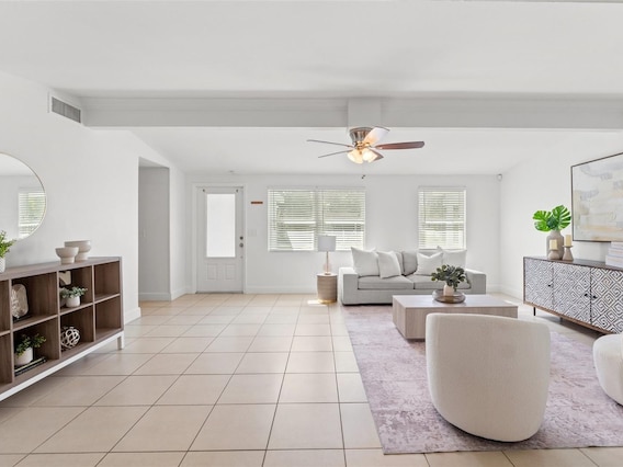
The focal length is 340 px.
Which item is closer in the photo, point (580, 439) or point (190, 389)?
point (580, 439)

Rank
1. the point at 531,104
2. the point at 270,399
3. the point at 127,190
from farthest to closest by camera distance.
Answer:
the point at 127,190 → the point at 531,104 → the point at 270,399

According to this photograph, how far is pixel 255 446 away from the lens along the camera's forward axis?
205 centimetres

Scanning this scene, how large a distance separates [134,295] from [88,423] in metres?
2.94

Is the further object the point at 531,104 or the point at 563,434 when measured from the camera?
the point at 531,104

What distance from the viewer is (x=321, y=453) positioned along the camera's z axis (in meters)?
1.97

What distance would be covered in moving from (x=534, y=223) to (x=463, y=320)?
4.67m

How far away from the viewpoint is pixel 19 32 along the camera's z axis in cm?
259

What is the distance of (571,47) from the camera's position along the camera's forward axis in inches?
105

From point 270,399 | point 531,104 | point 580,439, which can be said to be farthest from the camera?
point 531,104

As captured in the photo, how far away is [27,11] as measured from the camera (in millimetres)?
2363

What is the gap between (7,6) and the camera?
2311 millimetres

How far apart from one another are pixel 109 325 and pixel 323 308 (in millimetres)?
2985

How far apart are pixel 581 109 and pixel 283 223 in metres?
5.00

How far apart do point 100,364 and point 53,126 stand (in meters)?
2.44

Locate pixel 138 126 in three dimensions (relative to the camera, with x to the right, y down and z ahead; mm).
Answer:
(-2008, -1247, 4096)

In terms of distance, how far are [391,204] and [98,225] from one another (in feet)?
16.2

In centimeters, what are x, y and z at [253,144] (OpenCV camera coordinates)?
(-91, -142, 549)

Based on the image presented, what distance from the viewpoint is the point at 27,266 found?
3.09 m

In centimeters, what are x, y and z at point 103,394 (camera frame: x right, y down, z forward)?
(-165, 128, 280)

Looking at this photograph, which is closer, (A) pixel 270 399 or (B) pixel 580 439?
(B) pixel 580 439

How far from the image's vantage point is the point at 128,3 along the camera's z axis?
2.27 m

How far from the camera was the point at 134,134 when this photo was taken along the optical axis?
16.8ft
